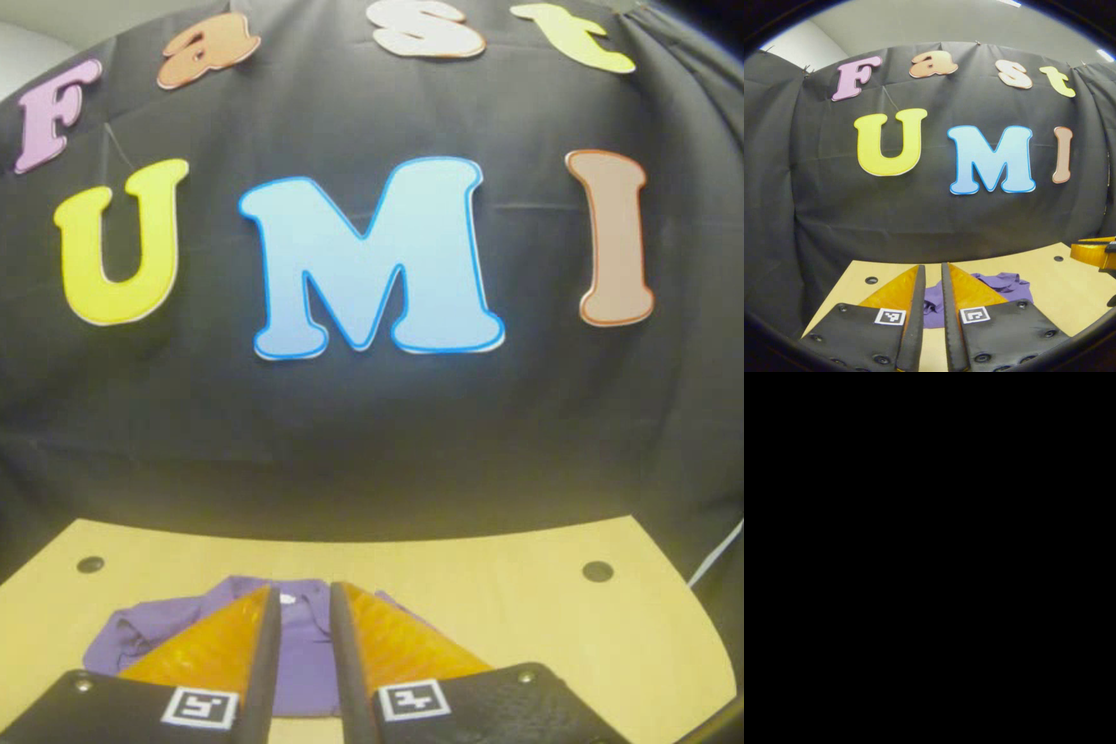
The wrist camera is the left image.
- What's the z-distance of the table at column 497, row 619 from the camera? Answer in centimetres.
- around 46.1 cm
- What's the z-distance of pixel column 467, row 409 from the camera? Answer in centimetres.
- around 61.8 cm
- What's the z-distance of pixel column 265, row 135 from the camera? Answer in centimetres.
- around 56.7 cm
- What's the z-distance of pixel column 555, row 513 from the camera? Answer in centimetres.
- around 67.8 cm
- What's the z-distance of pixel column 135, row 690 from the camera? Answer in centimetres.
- around 5.3 cm
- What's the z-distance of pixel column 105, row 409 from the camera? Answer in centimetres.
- around 65.9 cm
